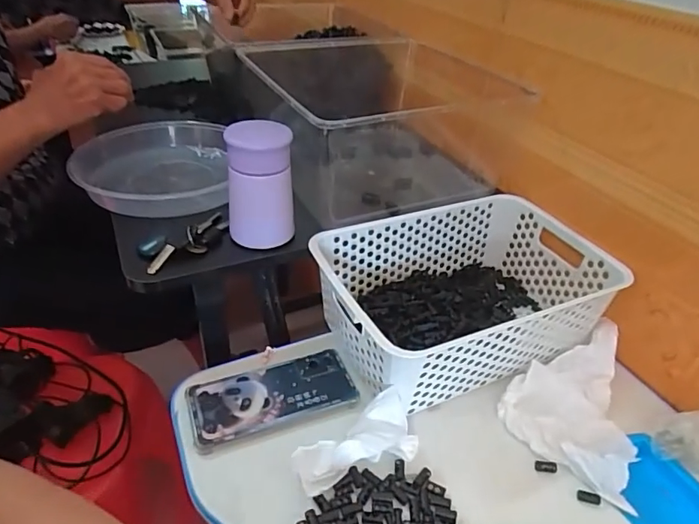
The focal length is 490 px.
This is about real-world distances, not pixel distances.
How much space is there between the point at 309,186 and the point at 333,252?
0.704ft

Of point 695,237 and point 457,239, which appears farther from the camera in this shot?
point 457,239

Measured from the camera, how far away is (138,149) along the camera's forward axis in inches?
29.88

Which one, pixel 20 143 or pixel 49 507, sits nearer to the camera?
pixel 49 507

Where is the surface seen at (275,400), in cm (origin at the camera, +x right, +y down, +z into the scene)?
(-7.6, 14.1, 50.1)

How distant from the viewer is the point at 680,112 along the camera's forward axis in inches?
18.70

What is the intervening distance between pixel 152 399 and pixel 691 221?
75.2 centimetres

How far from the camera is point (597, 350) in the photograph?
559mm

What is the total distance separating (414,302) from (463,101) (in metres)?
0.345

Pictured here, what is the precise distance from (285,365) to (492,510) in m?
0.247

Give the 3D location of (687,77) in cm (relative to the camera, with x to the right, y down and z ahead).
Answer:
(32.2, -17.5, 46.9)

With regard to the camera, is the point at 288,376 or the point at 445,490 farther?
the point at 288,376

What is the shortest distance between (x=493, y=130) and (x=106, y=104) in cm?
54.8

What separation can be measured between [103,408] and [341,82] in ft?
2.184

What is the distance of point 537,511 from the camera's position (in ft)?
1.403

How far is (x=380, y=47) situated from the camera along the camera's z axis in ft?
2.829

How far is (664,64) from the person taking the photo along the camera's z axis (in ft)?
1.591

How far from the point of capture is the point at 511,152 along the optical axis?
0.713 metres

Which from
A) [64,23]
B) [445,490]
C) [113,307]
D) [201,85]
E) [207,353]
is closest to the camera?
[445,490]

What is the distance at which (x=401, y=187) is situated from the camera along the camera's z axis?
70.3cm

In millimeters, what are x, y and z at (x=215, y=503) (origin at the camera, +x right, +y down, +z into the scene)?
(-121, 218, 444)

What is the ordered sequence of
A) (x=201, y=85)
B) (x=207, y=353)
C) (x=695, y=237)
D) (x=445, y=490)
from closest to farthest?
1. (x=445, y=490)
2. (x=695, y=237)
3. (x=207, y=353)
4. (x=201, y=85)

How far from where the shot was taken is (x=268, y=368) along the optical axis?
1.760 feet
